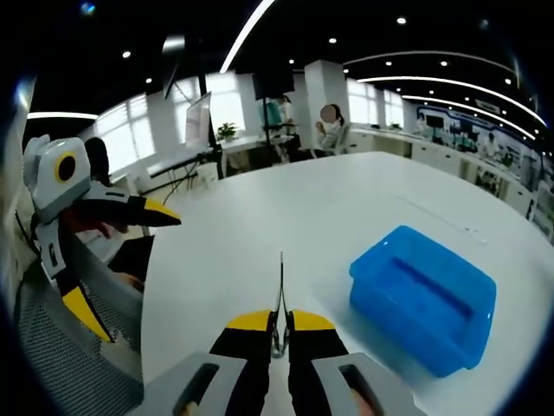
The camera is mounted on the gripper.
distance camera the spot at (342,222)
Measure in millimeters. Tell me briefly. The depth of the spot at (342,222) is 315 mm.
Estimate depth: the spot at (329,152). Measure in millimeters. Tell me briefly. Seen from the camera, the spot at (329,152) lies at a depth of 1940 mm.
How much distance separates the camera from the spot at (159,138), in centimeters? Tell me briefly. Relative to the camera, the spot at (159,138) sits at a depth of 316.1 cm.
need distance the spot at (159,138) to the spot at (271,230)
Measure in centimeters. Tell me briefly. The spot at (271,230) lies at a distance from the spot at (159,138) of about 433.3 cm.
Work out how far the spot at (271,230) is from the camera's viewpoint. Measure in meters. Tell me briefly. Looking through the camera, the spot at (271,230) is about 0.318 m away.
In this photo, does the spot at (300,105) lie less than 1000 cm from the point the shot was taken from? yes
